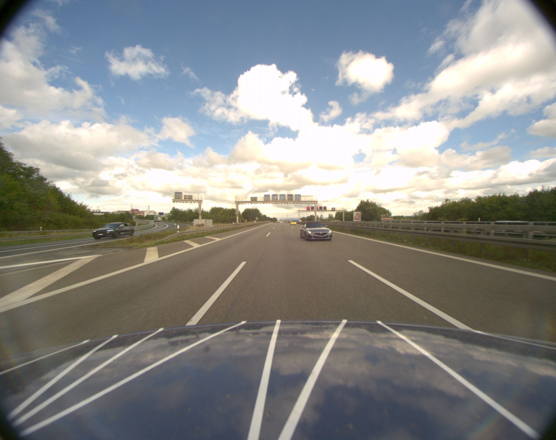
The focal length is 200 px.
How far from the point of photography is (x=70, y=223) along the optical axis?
50401 mm

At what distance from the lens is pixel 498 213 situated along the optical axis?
48.8m

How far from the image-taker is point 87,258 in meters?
9.89

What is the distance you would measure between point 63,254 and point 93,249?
1667mm

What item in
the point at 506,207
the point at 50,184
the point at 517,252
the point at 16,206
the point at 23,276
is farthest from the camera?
the point at 50,184

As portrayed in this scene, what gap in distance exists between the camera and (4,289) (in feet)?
17.9

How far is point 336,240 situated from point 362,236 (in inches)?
182

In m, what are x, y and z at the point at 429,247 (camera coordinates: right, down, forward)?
(7.90, 1.32, 10.25)

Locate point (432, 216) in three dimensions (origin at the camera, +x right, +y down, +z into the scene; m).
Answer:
(62.04, -2.52, 78.82)

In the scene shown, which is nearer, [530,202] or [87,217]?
[530,202]

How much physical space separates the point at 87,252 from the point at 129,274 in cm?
812

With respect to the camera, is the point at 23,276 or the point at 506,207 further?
the point at 506,207

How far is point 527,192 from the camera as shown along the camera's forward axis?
43211mm

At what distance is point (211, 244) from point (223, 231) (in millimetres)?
14336

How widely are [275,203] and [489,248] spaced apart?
4592cm

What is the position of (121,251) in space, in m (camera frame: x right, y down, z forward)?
(-9.77, 1.80, 12.08)

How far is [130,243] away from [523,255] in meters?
21.6

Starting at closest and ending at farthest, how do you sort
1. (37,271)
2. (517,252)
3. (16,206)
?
(517,252) < (37,271) < (16,206)

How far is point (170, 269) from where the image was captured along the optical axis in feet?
23.2

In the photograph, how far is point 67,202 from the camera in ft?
191

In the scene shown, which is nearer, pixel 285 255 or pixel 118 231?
pixel 285 255

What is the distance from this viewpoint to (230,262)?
7.85 meters

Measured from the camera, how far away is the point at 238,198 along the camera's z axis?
47658 mm
